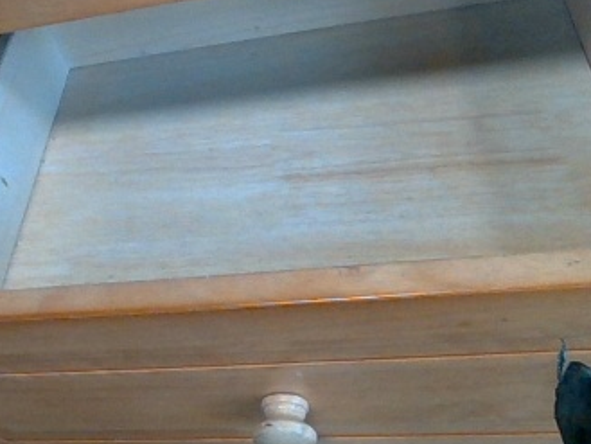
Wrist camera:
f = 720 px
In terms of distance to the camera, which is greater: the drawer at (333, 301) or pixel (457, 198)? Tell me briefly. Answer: Looks like pixel (457, 198).
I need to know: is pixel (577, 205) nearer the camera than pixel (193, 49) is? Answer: yep
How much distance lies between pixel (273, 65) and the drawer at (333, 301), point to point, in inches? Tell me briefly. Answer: approx 10.9 in
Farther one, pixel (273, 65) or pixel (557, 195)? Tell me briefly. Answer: Pixel (273, 65) is the more distant one.
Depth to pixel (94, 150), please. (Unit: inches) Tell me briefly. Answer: 17.8 in.
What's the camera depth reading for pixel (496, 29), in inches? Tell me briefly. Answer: It's roughly 18.2 in from the lens.
